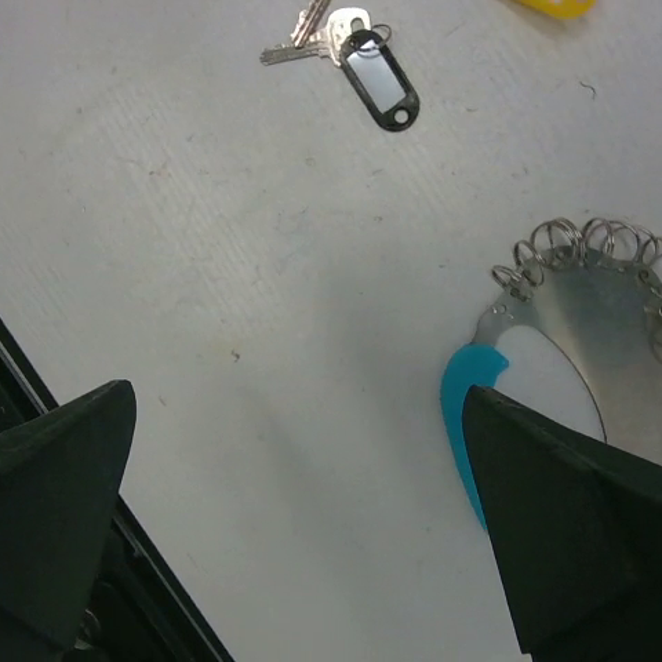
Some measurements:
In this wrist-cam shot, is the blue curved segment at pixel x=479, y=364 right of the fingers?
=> Yes
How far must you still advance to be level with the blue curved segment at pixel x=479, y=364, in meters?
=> The blue curved segment at pixel x=479, y=364 is 0.077 m ahead.
